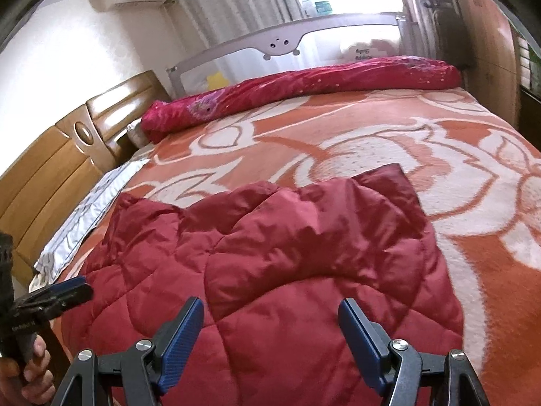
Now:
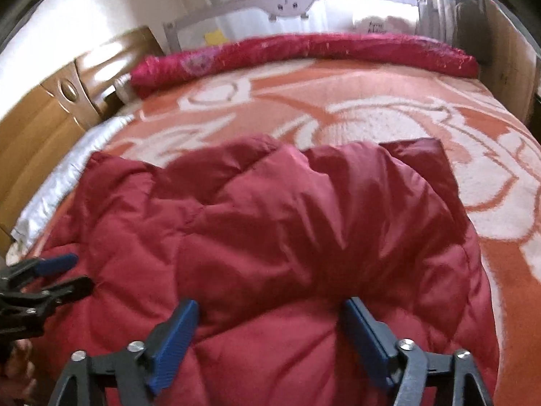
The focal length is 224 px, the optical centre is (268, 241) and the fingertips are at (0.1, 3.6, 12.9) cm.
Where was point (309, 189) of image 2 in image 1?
[299, 218]
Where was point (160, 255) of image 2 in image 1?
[193, 269]
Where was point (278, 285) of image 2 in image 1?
[280, 283]
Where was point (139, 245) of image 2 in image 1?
[174, 263]
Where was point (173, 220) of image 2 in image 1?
[201, 245]
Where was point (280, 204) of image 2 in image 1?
[278, 229]
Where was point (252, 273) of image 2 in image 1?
[260, 274]
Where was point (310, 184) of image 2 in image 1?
[300, 214]
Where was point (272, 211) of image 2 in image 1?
[273, 234]
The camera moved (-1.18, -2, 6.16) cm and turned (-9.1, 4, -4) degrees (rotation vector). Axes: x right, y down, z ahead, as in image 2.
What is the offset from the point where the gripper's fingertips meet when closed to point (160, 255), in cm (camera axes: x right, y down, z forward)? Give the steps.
In image 1: (193, 269)
Lens distortion: small
Corrected for the turn = (193, 269) rotated by (9.1, -4, 4) degrees = (175, 228)
Disparity in y = 228 - 255 = -27 px
Pixels from centre = 228 - 241 = -13 px
Depth = (focal length · move down - pixels from centre · move ahead) / disparity = (224 · (-2) - (-13) · 6.16) / (-27) = (-448 - (-80.08)) / (-27) = -367.92 / (-27) = 13.6 cm
Right of the camera ≈ -7.2 cm
Down from the camera ≈ 0.9 cm
Offset = (right, down, depth) - fingertips = (-7.2, 0.9, 13.6) - (0.1, 3.6, 12.9) = (-7.3, -2.7, 0.7) cm
Would the fingertips close on that exact spot? no
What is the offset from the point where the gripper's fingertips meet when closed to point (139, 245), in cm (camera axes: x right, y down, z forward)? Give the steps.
In image 1: (174, 263)
Lens distortion: too large to triangulate
Depth ≈ 14.2 cm
Right of the camera ≈ -9.4 cm
Down from the camera ≈ 0.3 cm
Offset = (right, down, depth) - fingertips = (-9.4, 0.3, 14.2) - (0.1, 3.6, 12.9) = (-9.5, -3.3, 1.3) cm
Would the fingertips close on that exact spot? no
